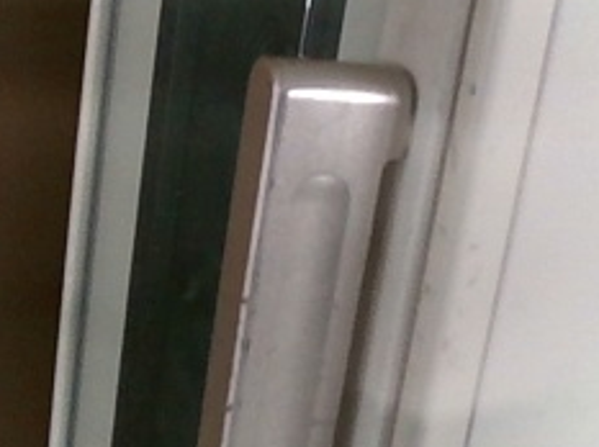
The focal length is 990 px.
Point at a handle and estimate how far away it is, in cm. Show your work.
Position in the image: (325, 124)
Edge pixels: (218, 308), (352, 328)
Size in the image = √((352 − 218)² + (328 − 308)²) = 135 px
True size ≈ 2.4 cm
Distance from the camera = focal length × true size ÷ size in the image = 990 × 2.4 ÷ 135 = 17.6 cm
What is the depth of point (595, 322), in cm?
19.4
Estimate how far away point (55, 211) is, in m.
0.35
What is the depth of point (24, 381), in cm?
35.8
